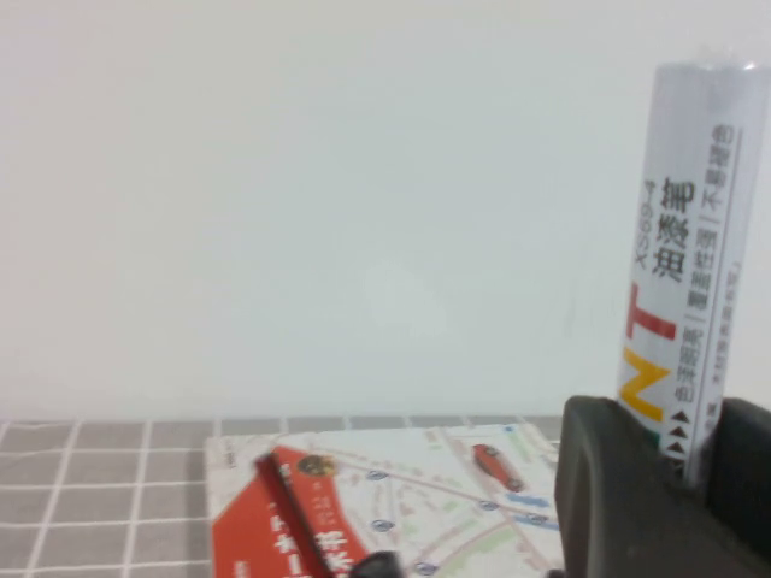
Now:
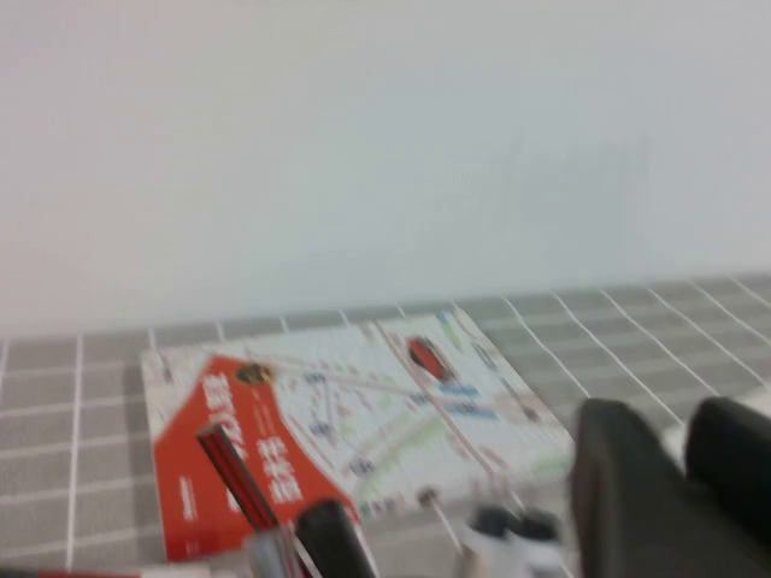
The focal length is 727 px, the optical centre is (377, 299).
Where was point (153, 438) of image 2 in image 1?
[212, 520]
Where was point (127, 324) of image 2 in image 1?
[193, 413]
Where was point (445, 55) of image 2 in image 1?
[521, 170]
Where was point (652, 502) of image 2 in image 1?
on the gripper
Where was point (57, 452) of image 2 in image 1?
[115, 529]
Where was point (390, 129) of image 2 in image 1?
[465, 236]
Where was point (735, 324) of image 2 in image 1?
out of view
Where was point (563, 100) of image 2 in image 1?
[636, 219]
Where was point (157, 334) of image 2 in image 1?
[223, 423]
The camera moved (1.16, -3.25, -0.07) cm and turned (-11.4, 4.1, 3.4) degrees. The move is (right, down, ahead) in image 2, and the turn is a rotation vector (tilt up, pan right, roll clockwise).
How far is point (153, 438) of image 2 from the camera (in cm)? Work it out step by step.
In image 1: (212, 520)
Lens distortion: small
With the camera's turn undone = (212, 520) rotated by (11.4, -4.1, -3.4) degrees = (173, 382)
Shift in y = 382 - 438 = -56 px
Pixels from centre = 382 - 299 = 83 px
Depth = (focal length * move down - pixels from centre * move ahead) / shift = (727 * (-3.25) - 83 * (-0.07)) / (-56) = (-2362.75 - (-5.81)) / (-56) = -2356.94 / (-56) = 42.1 cm
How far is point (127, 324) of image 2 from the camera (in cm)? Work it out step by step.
In image 1: (193, 413)
Lens distortion: small
With the camera's turn undone = (193, 413) rotated by (11.4, -4.1, -3.4) degrees = (142, 281)
Shift in y = 281 - 324 = -43 px
Pixels from centre = 281 - 299 = -18 px
Depth = (focal length * move down - pixels from centre * move ahead) / shift = (727 * (-3.25) - (-18) * (-0.07)) / (-43) = (-2362.75 - 1.26) / (-43) = -2364.01 / (-43) = 55.0 cm
